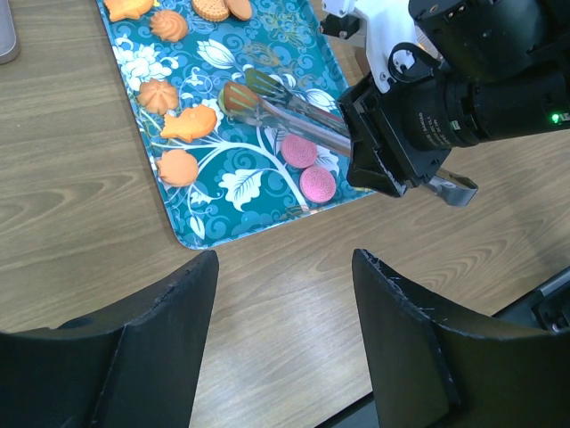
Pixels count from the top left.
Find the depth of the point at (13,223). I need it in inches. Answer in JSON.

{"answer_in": 11.9}

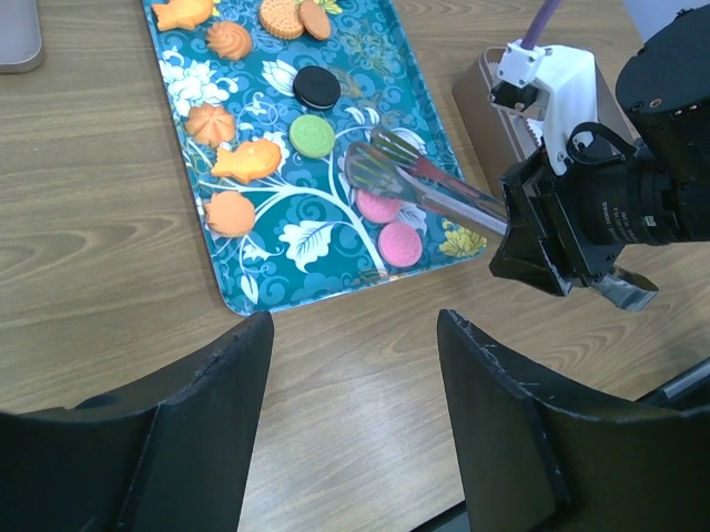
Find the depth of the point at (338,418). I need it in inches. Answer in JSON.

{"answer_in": 13.9}

